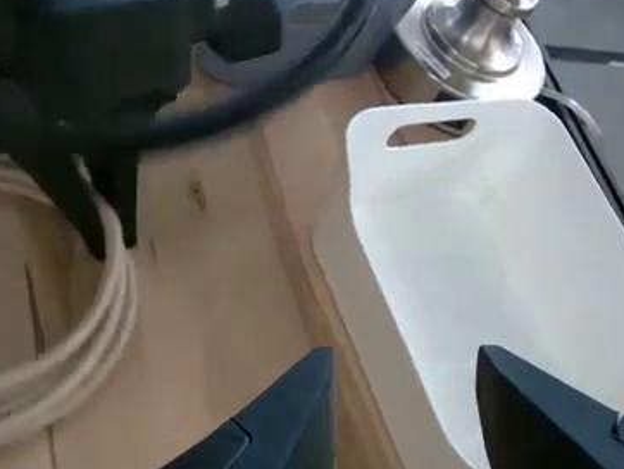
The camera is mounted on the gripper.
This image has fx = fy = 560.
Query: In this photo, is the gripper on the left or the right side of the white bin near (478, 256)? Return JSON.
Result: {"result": "left"}
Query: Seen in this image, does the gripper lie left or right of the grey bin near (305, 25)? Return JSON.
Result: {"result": "right"}
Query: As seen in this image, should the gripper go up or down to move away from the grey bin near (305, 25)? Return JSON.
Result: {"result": "down"}
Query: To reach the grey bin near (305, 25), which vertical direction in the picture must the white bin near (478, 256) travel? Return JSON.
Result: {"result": "up"}
